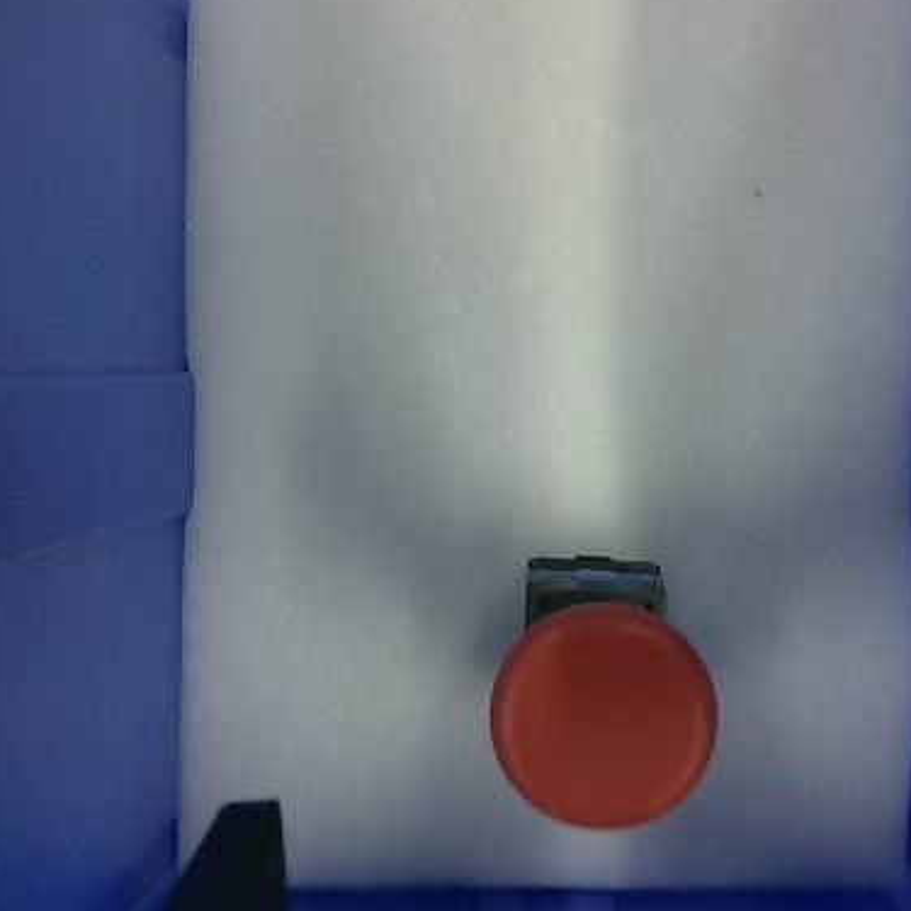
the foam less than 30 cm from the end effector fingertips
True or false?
True.

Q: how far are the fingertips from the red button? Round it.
3 cm.

